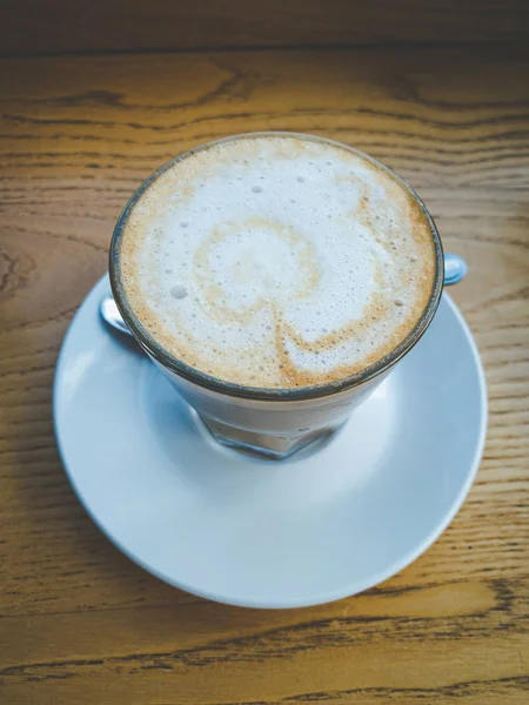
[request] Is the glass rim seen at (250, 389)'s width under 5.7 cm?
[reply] Nope
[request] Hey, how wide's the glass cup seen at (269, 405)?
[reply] Roughly 9.0 cm
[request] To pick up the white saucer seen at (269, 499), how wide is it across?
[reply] Roughly 12.6 cm
